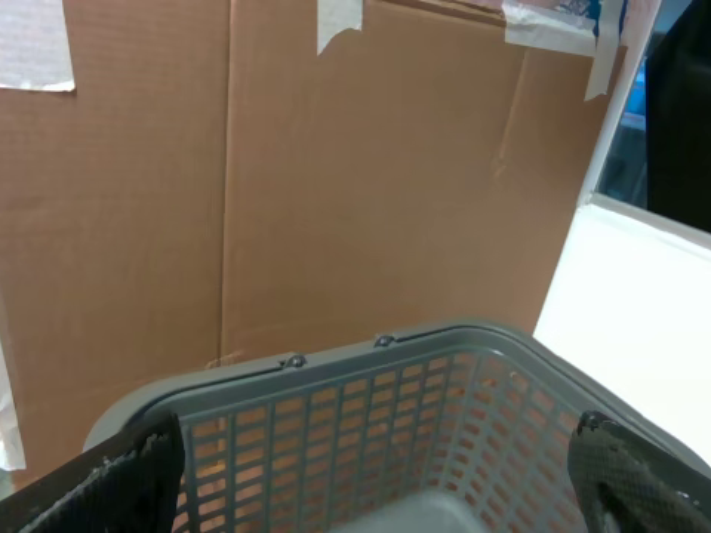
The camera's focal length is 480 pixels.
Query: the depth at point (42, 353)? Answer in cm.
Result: 44.3 cm.
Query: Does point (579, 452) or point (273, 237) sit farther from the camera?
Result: Point (273, 237).
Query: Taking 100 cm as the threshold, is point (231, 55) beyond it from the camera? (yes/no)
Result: No.
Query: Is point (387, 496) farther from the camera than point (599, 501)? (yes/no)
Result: Yes.
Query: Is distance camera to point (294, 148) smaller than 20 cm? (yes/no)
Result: No.
